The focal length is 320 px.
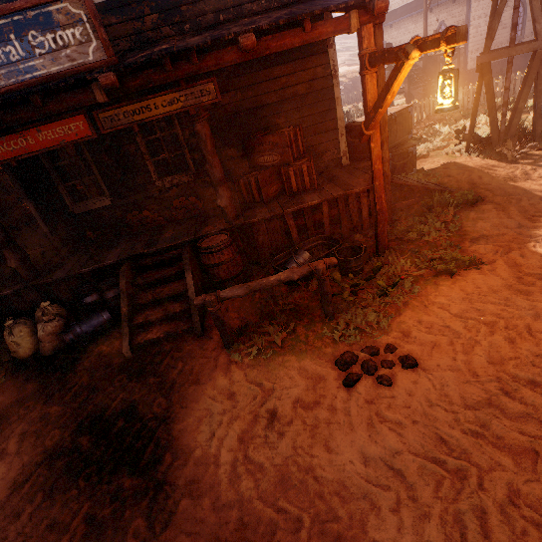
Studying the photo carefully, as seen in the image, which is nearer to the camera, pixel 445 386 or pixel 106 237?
pixel 445 386

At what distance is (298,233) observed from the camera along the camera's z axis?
6713mm

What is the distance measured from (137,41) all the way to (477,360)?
7.65 meters

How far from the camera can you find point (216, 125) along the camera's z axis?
7.03 metres

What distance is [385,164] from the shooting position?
6.10m

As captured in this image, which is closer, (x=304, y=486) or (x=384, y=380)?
(x=304, y=486)

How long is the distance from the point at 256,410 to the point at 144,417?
1.45m

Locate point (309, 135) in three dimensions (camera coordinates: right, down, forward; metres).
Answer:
(0.88, -3.10, 7.41)

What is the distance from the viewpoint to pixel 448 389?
3235mm

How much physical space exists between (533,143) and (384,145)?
499 centimetres

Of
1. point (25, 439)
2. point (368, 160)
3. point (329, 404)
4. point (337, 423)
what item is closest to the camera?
point (337, 423)

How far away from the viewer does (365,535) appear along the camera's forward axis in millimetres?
2369

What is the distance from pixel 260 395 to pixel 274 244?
3376 mm

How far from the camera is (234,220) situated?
20.2 feet

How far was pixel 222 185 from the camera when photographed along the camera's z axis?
582 centimetres

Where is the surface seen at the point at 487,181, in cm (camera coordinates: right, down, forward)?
(475, -194, 702)

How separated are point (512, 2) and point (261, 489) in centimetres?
2942

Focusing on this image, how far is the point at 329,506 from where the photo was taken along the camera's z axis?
2.58 meters

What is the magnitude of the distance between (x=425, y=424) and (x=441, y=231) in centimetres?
402

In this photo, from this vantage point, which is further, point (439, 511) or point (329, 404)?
point (329, 404)

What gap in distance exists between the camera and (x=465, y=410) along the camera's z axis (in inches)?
118

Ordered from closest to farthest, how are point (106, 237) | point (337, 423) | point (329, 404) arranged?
point (337, 423)
point (329, 404)
point (106, 237)

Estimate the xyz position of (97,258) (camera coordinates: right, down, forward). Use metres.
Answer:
(-3.43, -0.23, 6.33)
